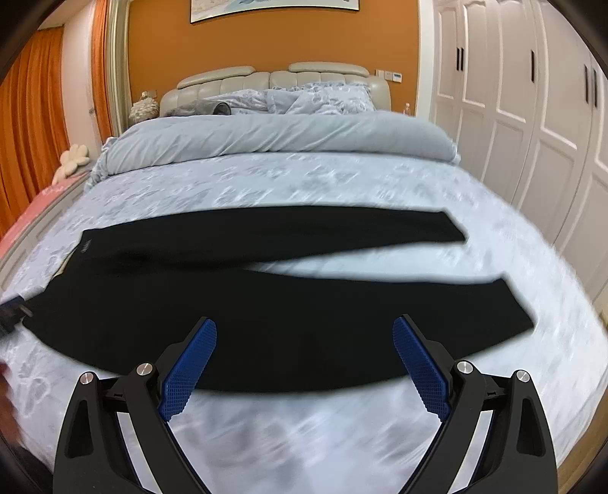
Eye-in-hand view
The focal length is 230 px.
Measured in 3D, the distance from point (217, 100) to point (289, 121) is 66.0 centimeters.
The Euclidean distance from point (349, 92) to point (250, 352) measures 155.9 centimeters.
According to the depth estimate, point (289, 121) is 82.0 centimeters from the camera.
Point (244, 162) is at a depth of 75.8 centimeters.
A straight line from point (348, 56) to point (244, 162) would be 158.2 centimeters long.
